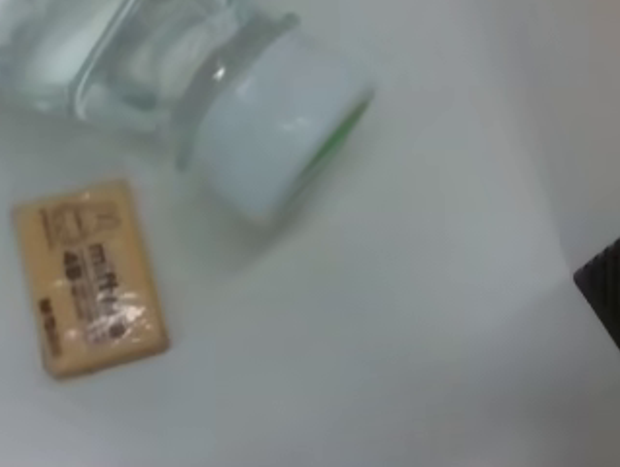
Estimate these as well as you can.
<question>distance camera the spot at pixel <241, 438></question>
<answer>0.216 m</answer>
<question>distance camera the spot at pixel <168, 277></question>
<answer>0.222 m</answer>
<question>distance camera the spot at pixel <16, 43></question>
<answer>0.191 m</answer>
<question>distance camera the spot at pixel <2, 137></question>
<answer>0.225 m</answer>
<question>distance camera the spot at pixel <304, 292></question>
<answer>0.224 m</answer>
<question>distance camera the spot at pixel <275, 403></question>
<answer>0.218 m</answer>
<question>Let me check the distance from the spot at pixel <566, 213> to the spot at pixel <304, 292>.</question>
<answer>0.054 m</answer>
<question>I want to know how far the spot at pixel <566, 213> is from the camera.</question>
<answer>0.233 m</answer>
